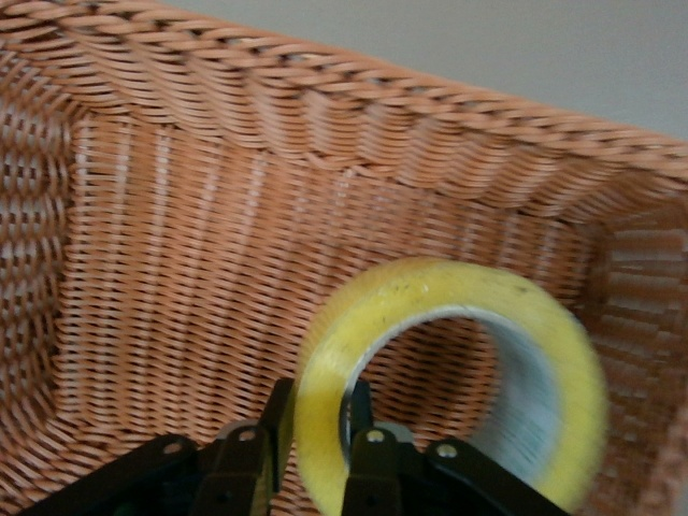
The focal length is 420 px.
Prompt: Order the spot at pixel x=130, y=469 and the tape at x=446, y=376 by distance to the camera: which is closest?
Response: the spot at pixel x=130, y=469

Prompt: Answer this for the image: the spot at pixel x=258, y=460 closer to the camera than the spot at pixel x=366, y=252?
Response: yes

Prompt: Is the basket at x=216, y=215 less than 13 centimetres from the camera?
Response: no

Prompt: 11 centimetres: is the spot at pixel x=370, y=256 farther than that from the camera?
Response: yes

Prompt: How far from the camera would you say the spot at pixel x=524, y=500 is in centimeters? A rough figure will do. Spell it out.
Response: nine centimetres

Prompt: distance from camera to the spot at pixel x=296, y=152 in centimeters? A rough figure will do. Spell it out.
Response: twenty-one centimetres

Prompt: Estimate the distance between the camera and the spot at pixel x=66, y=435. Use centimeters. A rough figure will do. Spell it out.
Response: twenty-three centimetres

